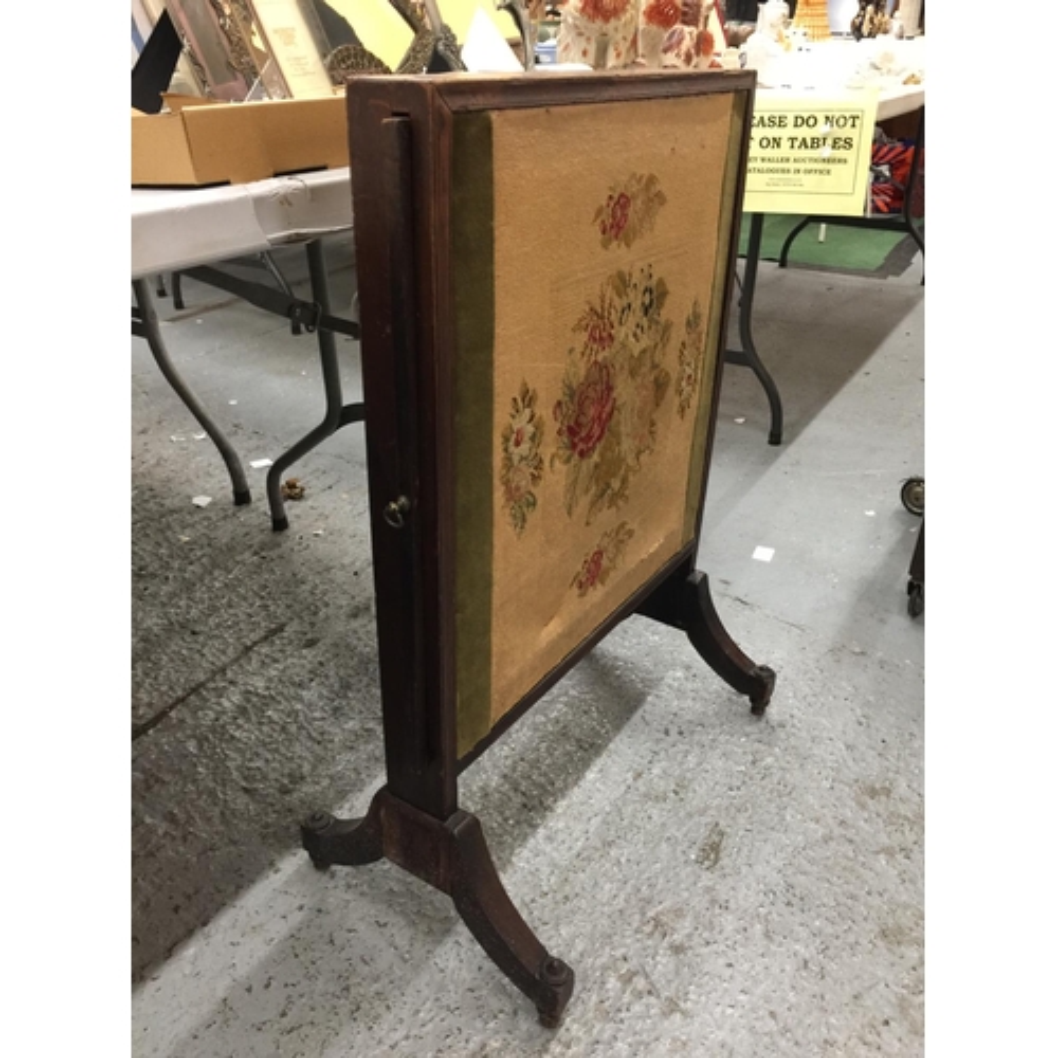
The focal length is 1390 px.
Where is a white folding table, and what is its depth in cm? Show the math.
Location: (238, 235)
Edges: (225, 189), (284, 527)
Apparent span = sqrt((284 - 225)**2 + (527 - 189)**2) = 343 px
Physical span ~ 66.3 cm
Distance = focal length * physical span / apparent span = 1390 * 66.3 / 343 = 268.7 cm
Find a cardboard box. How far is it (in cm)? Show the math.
Location: (235, 140)
Edges: (132, 149), (345, 132)
Apparent span = sqrt((345 - 132)**2 + (149 - 132)**2) = 214 px
Physical span ~ 42.4 cm
Distance = focal length * physical span / apparent span = 1390 * 42.4 / 214 = 275.4 cm
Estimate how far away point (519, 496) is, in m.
2.418
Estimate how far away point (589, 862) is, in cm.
295.9
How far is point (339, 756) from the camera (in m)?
3.255
